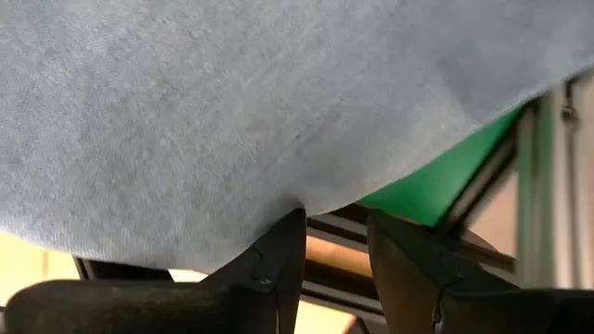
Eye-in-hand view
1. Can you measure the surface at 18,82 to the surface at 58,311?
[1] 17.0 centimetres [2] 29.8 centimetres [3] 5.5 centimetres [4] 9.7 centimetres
4
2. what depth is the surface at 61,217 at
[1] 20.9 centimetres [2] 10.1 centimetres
2
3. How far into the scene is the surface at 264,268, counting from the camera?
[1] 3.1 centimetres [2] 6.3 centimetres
2
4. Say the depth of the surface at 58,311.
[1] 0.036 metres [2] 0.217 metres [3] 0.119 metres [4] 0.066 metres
1
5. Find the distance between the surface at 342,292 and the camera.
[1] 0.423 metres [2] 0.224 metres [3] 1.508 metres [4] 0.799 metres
2
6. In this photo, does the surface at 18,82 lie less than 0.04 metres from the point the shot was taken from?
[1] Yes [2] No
2
